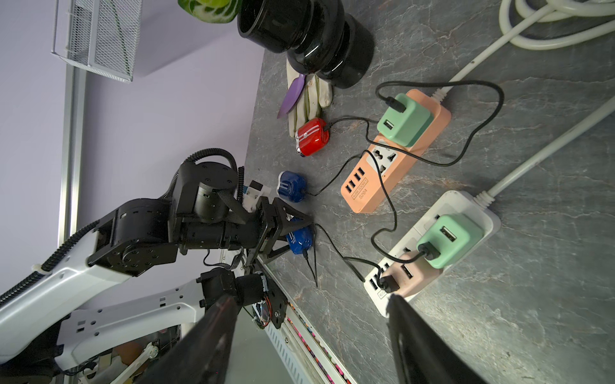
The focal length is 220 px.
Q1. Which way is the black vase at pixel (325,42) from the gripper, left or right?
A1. Measured against the claw, the black vase at pixel (325,42) lies right.

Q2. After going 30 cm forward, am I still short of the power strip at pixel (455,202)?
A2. no

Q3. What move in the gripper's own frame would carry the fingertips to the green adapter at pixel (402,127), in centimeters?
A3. The fingertips will meet the green adapter at pixel (402,127) after a gripper-frame move of 9.0 cm right, 4.2 cm up and 15.2 cm forward.

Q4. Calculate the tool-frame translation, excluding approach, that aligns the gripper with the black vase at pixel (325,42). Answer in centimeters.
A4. In gripper coordinates, pointing the fingers straight at the black vase at pixel (325,42) calls for a shift of 1.9 cm right and 12.0 cm up.

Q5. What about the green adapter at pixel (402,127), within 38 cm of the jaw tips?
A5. yes

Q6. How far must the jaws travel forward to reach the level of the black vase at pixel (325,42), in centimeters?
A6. The fingertips would draw even with the black vase at pixel (325,42) after a forward move of 26.9 cm.

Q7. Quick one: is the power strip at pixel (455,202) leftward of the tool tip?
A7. no

